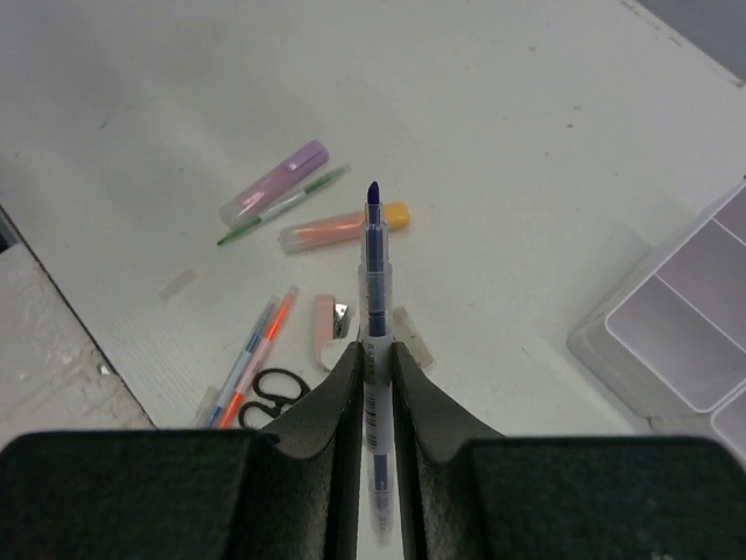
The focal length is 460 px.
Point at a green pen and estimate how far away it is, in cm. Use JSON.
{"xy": [294, 198], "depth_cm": 43.0}
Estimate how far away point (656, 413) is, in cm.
36.2
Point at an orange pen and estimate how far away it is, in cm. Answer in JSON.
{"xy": [262, 350], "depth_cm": 38.0}
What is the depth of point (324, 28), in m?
0.508
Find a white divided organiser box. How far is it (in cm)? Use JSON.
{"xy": [664, 343], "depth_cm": 36.8}
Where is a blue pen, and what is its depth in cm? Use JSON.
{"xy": [260, 327], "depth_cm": 39.0}
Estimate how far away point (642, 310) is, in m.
0.359
